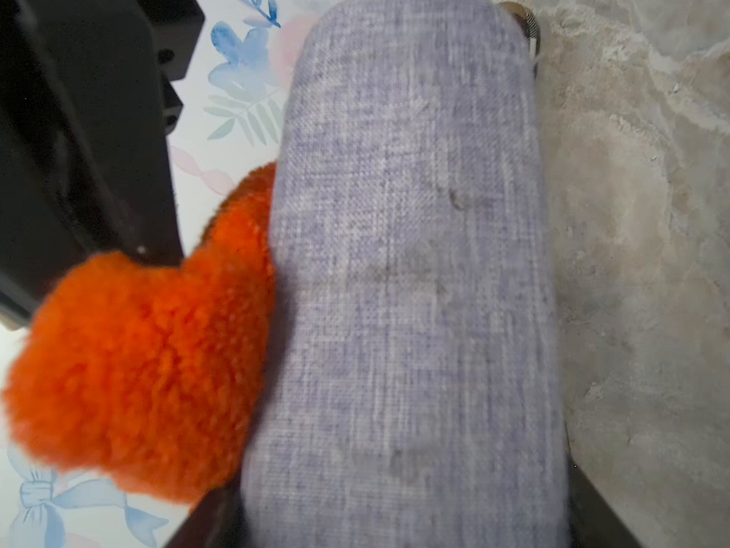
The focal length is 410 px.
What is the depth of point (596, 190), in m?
0.243
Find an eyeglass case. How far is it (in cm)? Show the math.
Position in the image: (415, 225)
Endpoints: (277, 288), (551, 279)
Span in the image = sqrt((551 - 277)^2 + (288 - 279)^2) = 274 px
True span ≈ 5.3 cm
Distance from the camera = focal length * true span / span in the image = 410 * 5.3 / 274 = 7.9 cm
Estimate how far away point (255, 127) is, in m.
0.616
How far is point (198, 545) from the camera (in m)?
0.067
